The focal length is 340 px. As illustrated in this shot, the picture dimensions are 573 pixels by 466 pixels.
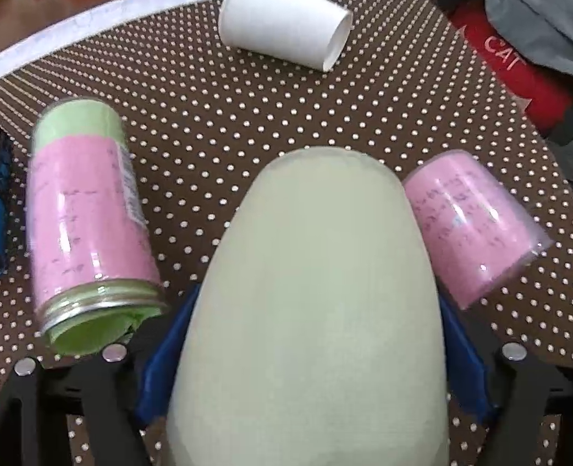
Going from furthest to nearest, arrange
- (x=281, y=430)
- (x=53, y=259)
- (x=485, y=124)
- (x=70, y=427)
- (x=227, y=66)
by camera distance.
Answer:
(x=227, y=66)
(x=485, y=124)
(x=70, y=427)
(x=53, y=259)
(x=281, y=430)

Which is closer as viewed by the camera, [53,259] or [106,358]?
[106,358]

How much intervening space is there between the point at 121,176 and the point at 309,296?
0.130 metres

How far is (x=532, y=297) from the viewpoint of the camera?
169 millimetres

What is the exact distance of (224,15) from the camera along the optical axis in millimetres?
212

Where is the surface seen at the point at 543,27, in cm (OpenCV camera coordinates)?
(39.0, -30.4, 33.0)

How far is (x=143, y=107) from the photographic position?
0.241 metres

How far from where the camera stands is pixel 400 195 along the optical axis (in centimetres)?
11.2

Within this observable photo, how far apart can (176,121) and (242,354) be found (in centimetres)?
20.6

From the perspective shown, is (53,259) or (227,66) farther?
(227,66)

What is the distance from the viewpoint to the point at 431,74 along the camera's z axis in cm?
24.5

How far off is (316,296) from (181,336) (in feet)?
0.139

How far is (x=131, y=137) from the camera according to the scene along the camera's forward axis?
230 millimetres

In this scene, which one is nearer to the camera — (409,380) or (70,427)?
(409,380)

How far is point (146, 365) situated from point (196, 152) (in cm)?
17.2

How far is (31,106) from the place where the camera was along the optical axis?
0.845ft

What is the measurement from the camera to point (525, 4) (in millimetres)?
342

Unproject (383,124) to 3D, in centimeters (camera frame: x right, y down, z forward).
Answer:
(6.8, -7.6, 22.3)

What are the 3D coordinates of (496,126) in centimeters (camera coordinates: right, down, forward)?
(16.7, -8.1, 22.1)

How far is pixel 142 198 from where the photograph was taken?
20.8cm

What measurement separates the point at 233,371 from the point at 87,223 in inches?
4.08

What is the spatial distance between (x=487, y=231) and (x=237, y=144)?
0.164m

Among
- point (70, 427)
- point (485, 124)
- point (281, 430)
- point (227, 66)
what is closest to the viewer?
point (281, 430)
